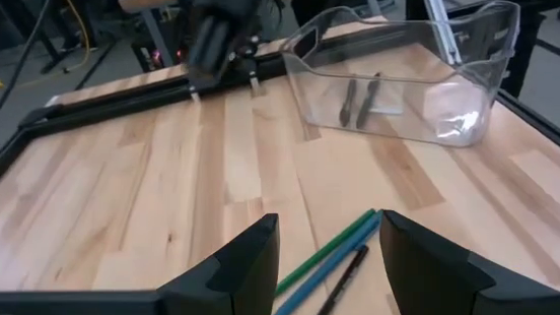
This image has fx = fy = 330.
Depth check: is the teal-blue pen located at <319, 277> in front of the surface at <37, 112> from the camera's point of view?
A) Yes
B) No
A
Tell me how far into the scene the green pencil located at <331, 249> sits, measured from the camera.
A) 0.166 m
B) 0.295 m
B
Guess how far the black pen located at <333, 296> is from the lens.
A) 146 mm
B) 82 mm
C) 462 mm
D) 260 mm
D
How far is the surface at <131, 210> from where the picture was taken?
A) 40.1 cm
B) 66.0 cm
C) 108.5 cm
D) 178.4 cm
A
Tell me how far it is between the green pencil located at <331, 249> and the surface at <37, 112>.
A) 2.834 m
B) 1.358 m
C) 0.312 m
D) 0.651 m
D
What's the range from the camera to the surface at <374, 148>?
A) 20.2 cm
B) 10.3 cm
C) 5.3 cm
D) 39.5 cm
D
